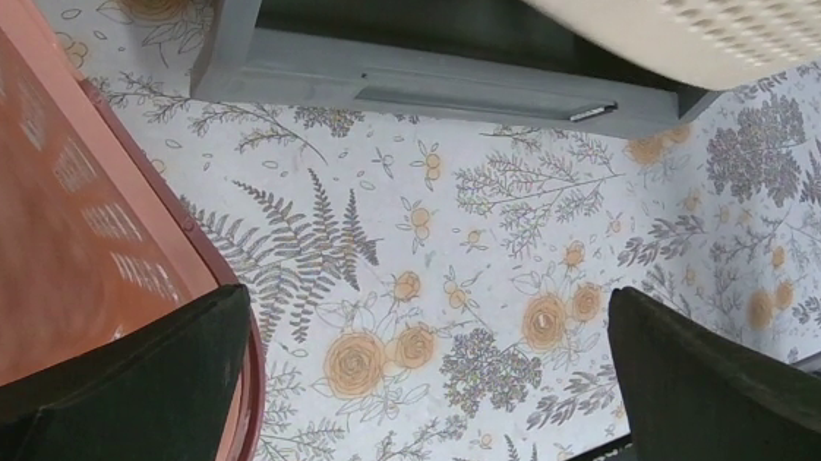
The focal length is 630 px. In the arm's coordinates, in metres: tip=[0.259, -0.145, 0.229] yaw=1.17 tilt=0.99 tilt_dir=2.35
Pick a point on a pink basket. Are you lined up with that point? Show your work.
Pink basket: pixel (10, 246)
Spot straight below the gripper: (223, 255)
Error right in the picture ≈ -0.097 m
Error up in the picture ≈ 0.006 m
Picture right, in the arm's axes = (cos(yaw), sin(yaw)) = (cos(1.17), sin(1.17)) = (0.390, 0.921)
Picture up, in the arm's axes = (-sin(yaw), cos(yaw)) = (-0.921, 0.390)
Move = error right × picture right + error up × picture up = -0.097 × (0.390, 0.921) + 0.006 × (-0.921, 0.390) = (-0.043, -0.087) m
New position = tip + move = (0.259, -0.145) + (-0.043, -0.087) = (0.216, -0.232) m
Distance to move = √((-0.043)² + (-0.087)²) = 0.097 m
Lined up (within 0.02 m)? 0.097 ≥ 0.02, so no
